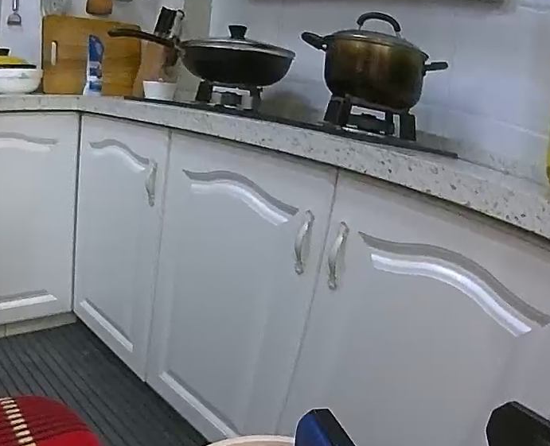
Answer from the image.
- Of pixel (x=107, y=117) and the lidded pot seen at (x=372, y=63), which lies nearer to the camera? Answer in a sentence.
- The nearer one is the lidded pot seen at (x=372, y=63).
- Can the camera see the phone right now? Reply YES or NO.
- NO
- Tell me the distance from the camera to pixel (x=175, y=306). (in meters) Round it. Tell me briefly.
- Close to 1.09 meters.
